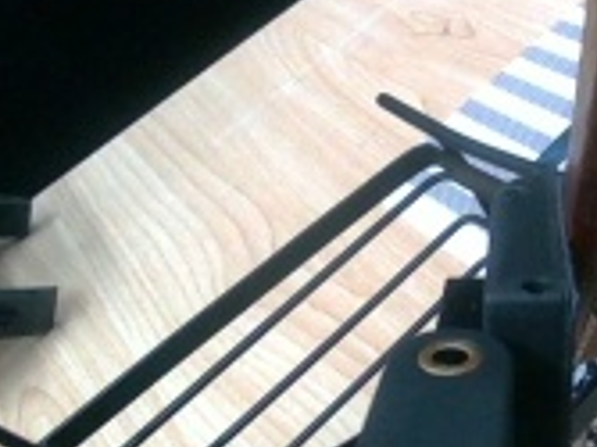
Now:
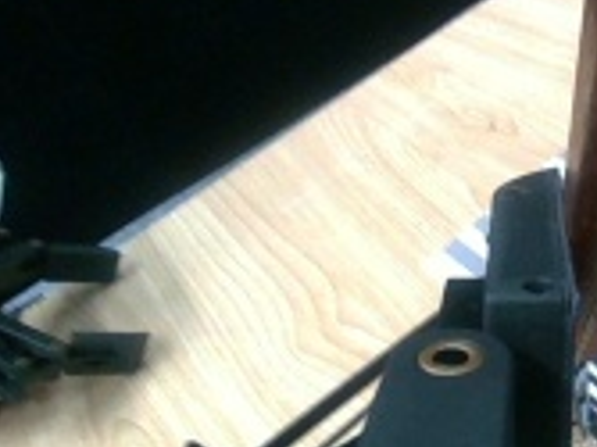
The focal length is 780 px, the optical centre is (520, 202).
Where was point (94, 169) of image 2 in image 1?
[44, 130]
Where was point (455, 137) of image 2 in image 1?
[404, 46]
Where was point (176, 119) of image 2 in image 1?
[129, 72]
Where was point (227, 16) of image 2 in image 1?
out of view
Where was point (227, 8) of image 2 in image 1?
out of view
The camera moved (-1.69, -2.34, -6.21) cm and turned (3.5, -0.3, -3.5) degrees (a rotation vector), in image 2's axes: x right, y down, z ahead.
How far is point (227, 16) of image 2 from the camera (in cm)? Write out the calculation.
Same point in image 1: out of view, so can't triangulate
Estimated depth ≈ 110.7 cm
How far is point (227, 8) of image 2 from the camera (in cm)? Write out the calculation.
Same point in image 1: out of view, so can't triangulate
Estimated depth ≈ 110.3 cm
